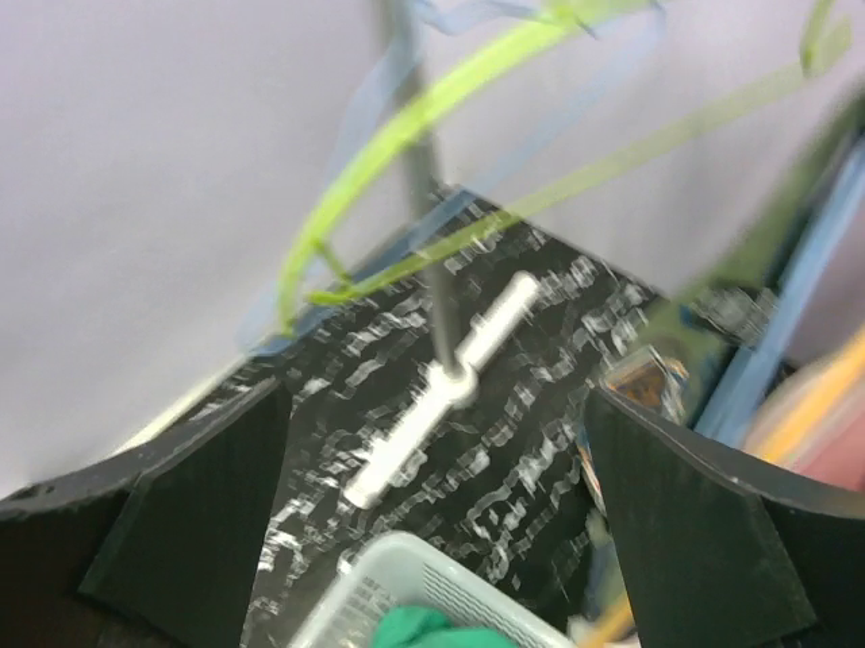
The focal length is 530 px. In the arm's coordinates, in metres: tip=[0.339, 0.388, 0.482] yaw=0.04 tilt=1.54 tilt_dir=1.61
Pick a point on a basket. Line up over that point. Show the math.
Basket: at (398, 570)
Where the gripper would land: (495, 632)
Gap right in the image ≈ -0.087 m
Gap up in the image ≈ 0.053 m
Image right, in the arm's axes = (cos(yaw), sin(yaw)) = (cos(0.04), sin(0.04)) = (0.999, 0.040)
Image up, in the arm's axes = (-sin(yaw), cos(yaw)) = (-0.040, 0.999)
Move = gap right × image right + gap up × image up = -0.087 × (0.999, 0.040) + 0.053 × (-0.040, 0.999) = (-0.089, 0.049) m
Goal = tip + move = (0.339, 0.388) + (-0.089, 0.049) = (0.250, 0.437) m
Length of the move = √((-0.089)² + 0.049²) = 0.102 m
Lined up before moving (within 0.02 m)? 0.102 ≥ 0.02, so no
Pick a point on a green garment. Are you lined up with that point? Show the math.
Green garment: at (407, 627)
Where the gripper would land: (495, 632)
Gap right in the image ≈ -0.082 m
Gap up in the image ≈ 0.009 m
Image right, in the arm's axes = (cos(yaw), sin(yaw)) = (cos(0.04), sin(0.04)) = (0.999, 0.040)
Image up, in the arm's axes = (-sin(yaw), cos(yaw)) = (-0.040, 0.999)
Move = gap right × image right + gap up × image up = -0.082 × (0.999, 0.040) + 0.009 × (-0.040, 0.999) = (-0.082, 0.006) m
Goal = tip + move = (0.339, 0.388) + (-0.082, 0.006) = (0.257, 0.394) m
Length of the move = √((-0.082)² + 0.006²) = 0.082 m
Lined up (within 0.02 m)? 0.082 ≥ 0.02, so no
